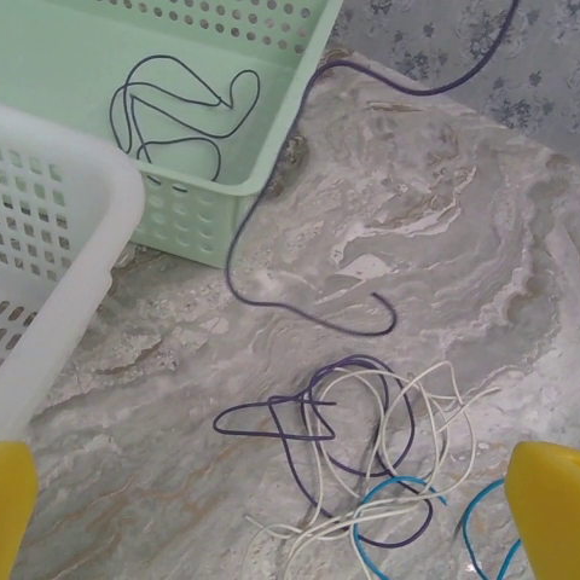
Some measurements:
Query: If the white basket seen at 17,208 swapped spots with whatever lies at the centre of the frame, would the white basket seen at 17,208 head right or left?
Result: Right.
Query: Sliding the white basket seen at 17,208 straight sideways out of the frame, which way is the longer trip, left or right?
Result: Right.
